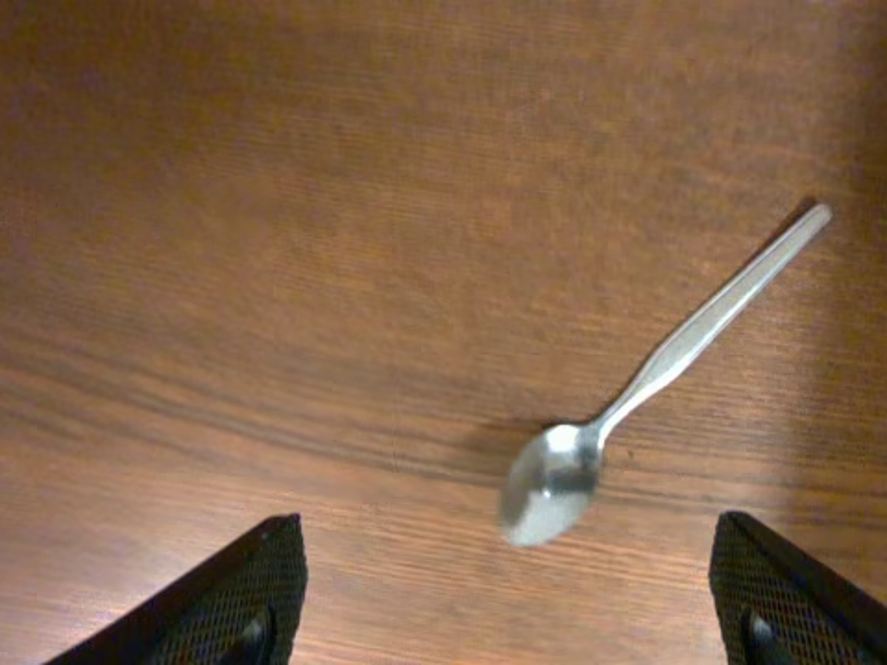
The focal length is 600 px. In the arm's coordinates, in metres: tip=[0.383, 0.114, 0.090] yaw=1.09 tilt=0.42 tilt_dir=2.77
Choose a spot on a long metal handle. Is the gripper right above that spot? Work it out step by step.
Long metal handle: at (684, 344)
Going straight down, the gripper lands at: (524, 426)
Offset right in the image ~ 0.051 m
Offset up in the image ~ 0.028 m
Image right, in the arm's axes = (cos(yaw), sin(yaw)) = (cos(1.09), sin(1.09)) = (0.462, 0.887)
Image up, in the arm's axes = (-sin(yaw), cos(yaw)) = (-0.887, 0.462)
Move = offset right * image right + offset up * image up = 0.051 * (0.462, 0.887) + 0.028 * (-0.887, 0.462) = (-0.001, 0.058) m
Target = tip + move = (0.383, 0.114) + (-0.001, 0.058) = (0.382, 0.172) m
Distance to move = sqrt((-0.001)**2 + 0.058**2) = 0.058 m
Lined up (within 0.02 m)? 0.058 >= 0.02, so no
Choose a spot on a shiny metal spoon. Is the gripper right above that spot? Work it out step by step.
Shiny metal spoon: at (549, 488)
Going straight down, the gripper lands at: (524, 426)
Offset right in the image ~ 0.008 m
Offset up in the image ~ -0.020 m
Image right, in the arm's axes = (cos(yaw), sin(yaw)) = (cos(1.09), sin(1.09)) = (0.462, 0.887)
Image up, in the arm's axes = (-sin(yaw), cos(yaw)) = (-0.887, 0.462)
Move = offset right * image right + offset up * image up = 0.008 * (0.462, 0.887) + (-0.020) * (-0.887, 0.462) = (0.021, -0.002) m
Target = tip + move = (0.383, 0.114) + (0.021, -0.002) = (0.404, 0.112) m
Distance to move = sqrt(0.021**2 + (-0.002)**2) = 0.021 m
Lined up (within 0.02 m)? 0.021 >= 0.02, so no
